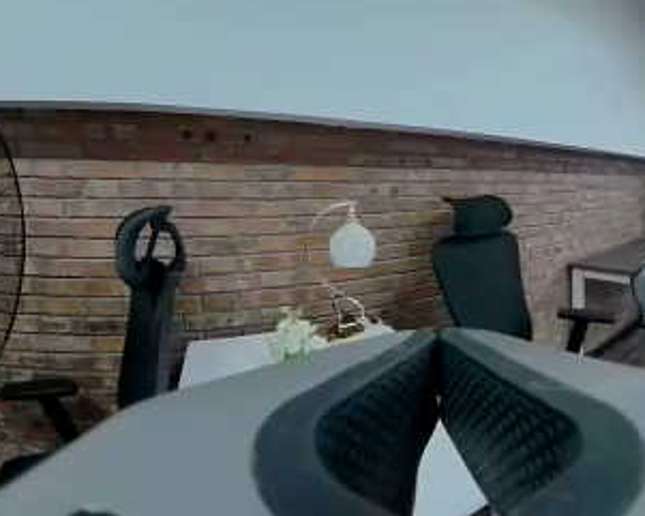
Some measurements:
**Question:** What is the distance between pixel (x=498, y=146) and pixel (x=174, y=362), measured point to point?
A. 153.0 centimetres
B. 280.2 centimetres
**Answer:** A

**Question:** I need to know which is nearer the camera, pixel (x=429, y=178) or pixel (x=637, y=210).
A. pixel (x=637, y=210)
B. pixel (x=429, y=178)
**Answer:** B

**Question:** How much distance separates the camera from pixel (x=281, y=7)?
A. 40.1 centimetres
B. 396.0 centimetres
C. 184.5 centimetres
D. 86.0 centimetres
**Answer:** D

